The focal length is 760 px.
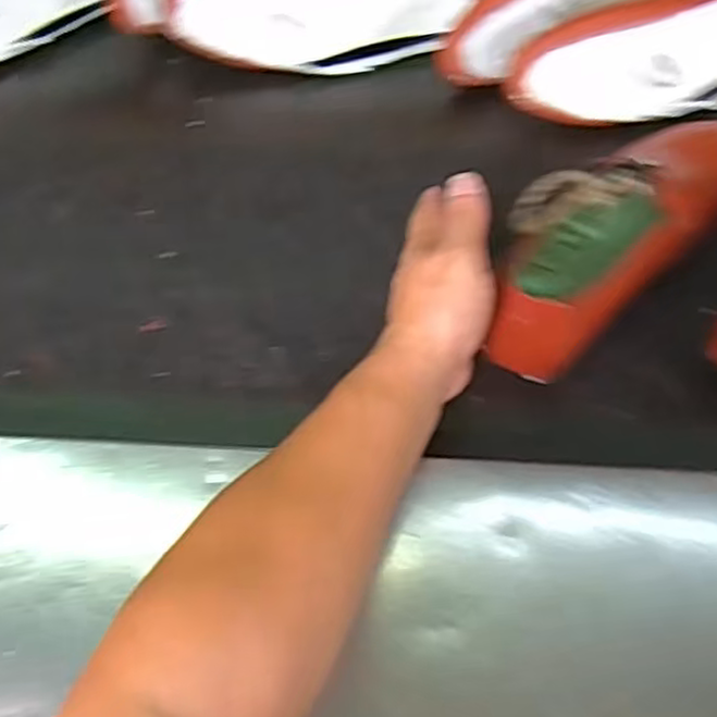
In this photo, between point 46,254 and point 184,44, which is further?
point 184,44

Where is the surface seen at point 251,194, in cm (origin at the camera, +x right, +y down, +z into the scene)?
(-8.7, -13.3, 61.2)

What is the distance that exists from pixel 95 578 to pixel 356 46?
499mm

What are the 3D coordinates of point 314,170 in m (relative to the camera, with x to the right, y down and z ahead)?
(-0.037, -0.158, 0.636)

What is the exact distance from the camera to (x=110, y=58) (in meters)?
0.810

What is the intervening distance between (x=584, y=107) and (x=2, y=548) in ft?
1.785

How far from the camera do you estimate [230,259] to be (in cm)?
57.7

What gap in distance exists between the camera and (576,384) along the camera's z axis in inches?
20.29

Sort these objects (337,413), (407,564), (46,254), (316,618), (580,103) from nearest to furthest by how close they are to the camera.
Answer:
(316,618)
(337,413)
(407,564)
(46,254)
(580,103)

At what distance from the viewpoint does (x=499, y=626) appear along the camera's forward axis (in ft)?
1.319

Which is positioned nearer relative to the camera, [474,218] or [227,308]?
[474,218]

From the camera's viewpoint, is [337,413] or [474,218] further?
[474,218]

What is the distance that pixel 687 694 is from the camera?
39.1cm

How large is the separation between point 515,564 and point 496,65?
433 mm

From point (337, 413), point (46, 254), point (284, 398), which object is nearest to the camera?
point (337, 413)

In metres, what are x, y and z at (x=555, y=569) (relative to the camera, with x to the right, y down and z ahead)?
(0.105, 0.113, 0.416)

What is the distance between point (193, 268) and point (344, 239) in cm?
11.9

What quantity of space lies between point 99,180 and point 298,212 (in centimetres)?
16.4

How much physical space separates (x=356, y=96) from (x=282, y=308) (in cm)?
24.7

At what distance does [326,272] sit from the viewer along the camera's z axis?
1.875ft

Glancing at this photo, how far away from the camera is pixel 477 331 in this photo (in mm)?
427

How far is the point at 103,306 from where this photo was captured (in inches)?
21.75

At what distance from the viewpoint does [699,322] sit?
0.539m
